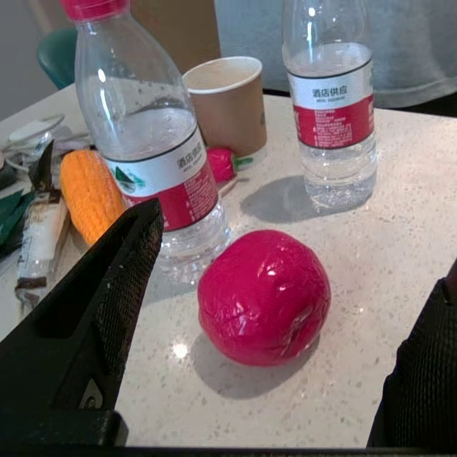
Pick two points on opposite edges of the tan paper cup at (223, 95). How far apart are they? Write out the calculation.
Physical size ~ 9.3 cm
Endpoints: (221, 57), (227, 148)
Apparent size = sqrt((227 - 221)**2 + (148 - 57)**2) = 91 px
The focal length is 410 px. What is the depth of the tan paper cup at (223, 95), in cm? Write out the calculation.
Distance = focal length * physical size / apparent size = 410 * 9.3 / 91 = 41.9 cm
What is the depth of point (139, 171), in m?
0.25
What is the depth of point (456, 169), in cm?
38.6
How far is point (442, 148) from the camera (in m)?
0.41
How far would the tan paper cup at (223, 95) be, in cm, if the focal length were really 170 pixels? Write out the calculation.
Distance = focal length * physical size / apparent size = 170 * 9.3 / 91 = 17.4 cm
